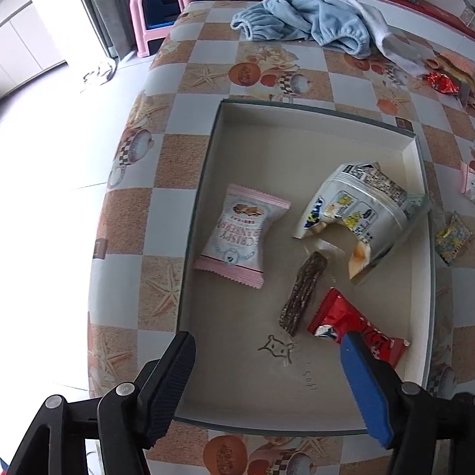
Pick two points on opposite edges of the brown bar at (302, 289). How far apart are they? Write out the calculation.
Physical size: about 7.0 cm
Endpoints: (284, 330), (320, 253)
Apparent size = sqrt((320 - 284)^2 + (330 - 253)^2) = 85 px
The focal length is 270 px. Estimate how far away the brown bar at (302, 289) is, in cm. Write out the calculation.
Depth = focal length * physical size / apparent size = 270 * 7.0 / 85 = 22.2 cm
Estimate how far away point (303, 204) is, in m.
0.236
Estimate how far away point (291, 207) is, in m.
0.234
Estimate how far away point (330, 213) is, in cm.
18.3
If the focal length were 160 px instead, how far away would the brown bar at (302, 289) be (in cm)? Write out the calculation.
Depth = focal length * physical size / apparent size = 160 * 7.0 / 85 = 13.2 cm
